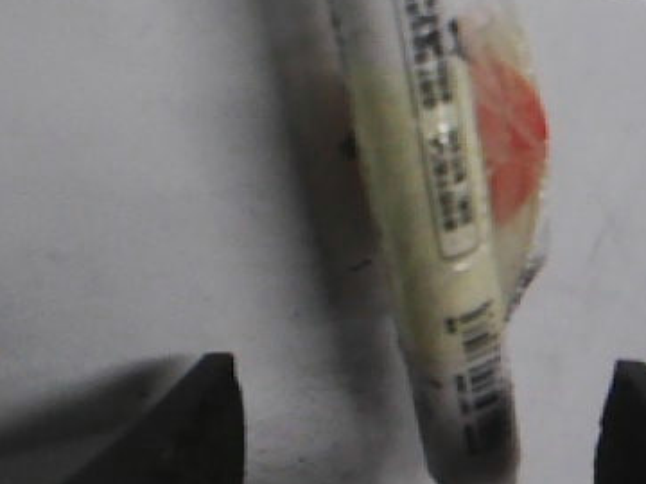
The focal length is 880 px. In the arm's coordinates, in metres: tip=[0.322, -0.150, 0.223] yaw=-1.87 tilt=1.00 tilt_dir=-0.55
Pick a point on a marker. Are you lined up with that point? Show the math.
Marker: pixel (429, 224)
Where the gripper would land if lowered straight down: (417, 427)
Gap right in the picture ≈ -0.009 m
Gap up in the picture ≈ 0.016 m
Picture right, in the arm's axes = (cos(yaw), sin(yaw)) = (cos(-1.87), sin(-1.87)) = (-0.295, -0.956)
Picture up, in the arm's axes = (-sin(yaw), cos(yaw)) = (0.956, -0.295)
Move = gap right × picture right + gap up × picture up = -0.009 × (-0.295, -0.956) + 0.016 × (0.956, -0.295) = (0.018, 0.004) m
Goal = tip + move = (0.322, -0.150) + (0.018, 0.004) = (0.340, -0.146) m
Length of the move = √(0.018² + 0.004²) = 0.018 m
Lined up (within 0.02 m)? 0.018 < 0.02, so yes
